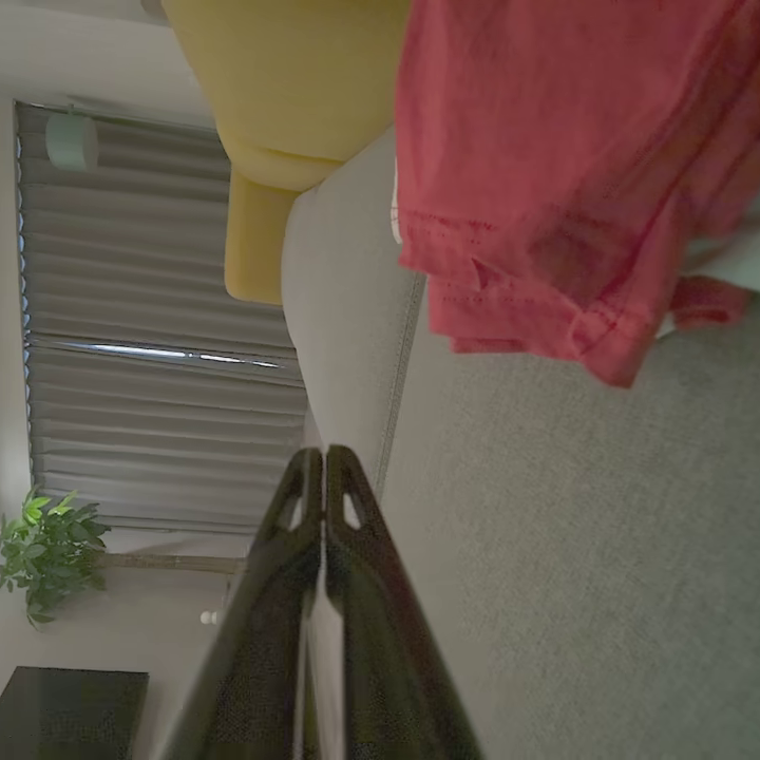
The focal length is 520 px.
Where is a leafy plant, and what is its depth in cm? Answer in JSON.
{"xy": [52, 547], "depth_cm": 319.2}
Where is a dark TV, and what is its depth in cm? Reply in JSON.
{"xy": [67, 710], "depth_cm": 253.9}
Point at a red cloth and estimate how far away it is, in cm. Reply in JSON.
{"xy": [592, 125], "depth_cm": 12.4}
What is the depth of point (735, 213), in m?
0.113
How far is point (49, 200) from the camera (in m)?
3.294
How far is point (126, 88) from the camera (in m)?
2.348
